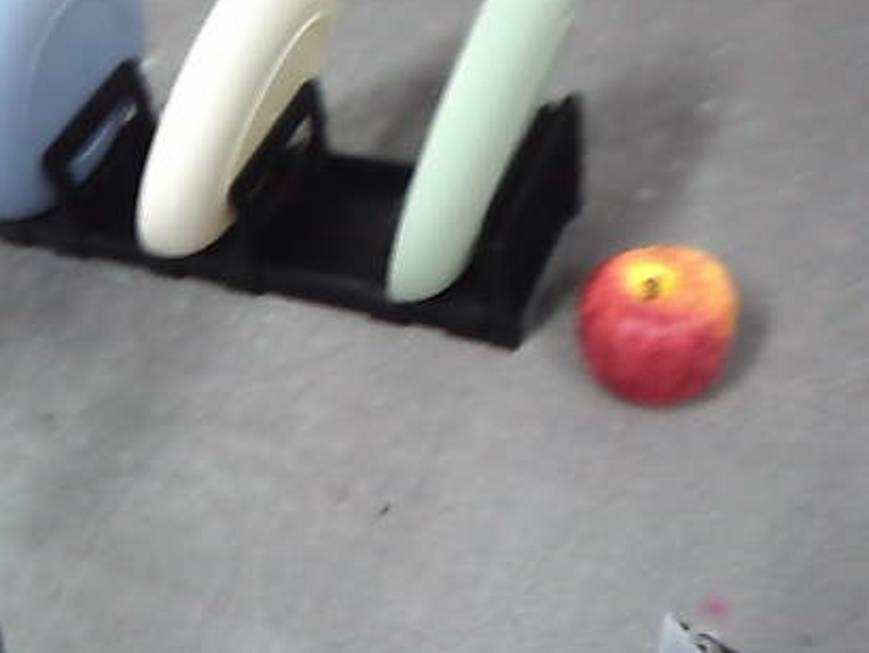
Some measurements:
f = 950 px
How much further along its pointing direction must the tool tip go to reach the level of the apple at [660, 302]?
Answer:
314 mm
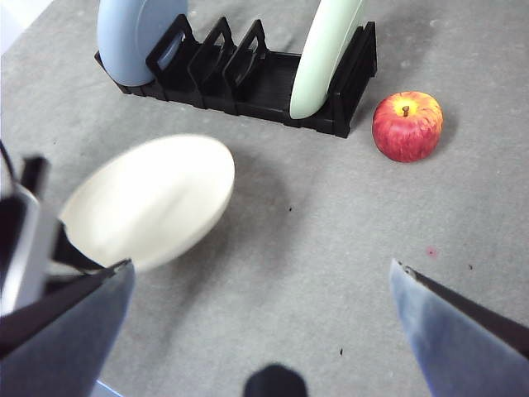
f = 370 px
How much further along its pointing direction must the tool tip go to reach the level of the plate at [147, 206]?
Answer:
306 mm
